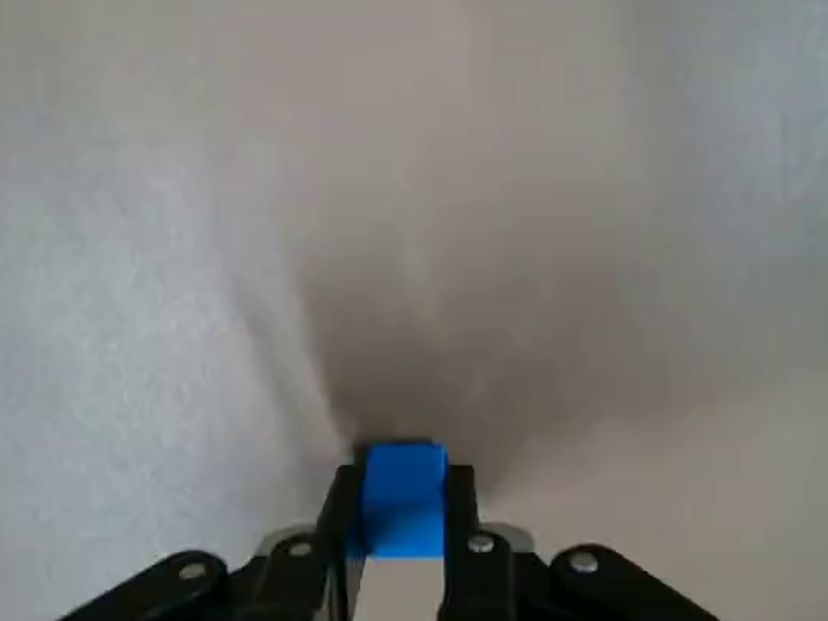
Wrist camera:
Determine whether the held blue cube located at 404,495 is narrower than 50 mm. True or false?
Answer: true
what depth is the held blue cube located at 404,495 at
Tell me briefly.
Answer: Looking through the camera, the held blue cube located at 404,495 is about 135 mm away.
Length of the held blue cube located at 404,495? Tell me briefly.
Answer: Along its longest axis, the held blue cube located at 404,495 measures 27 mm.
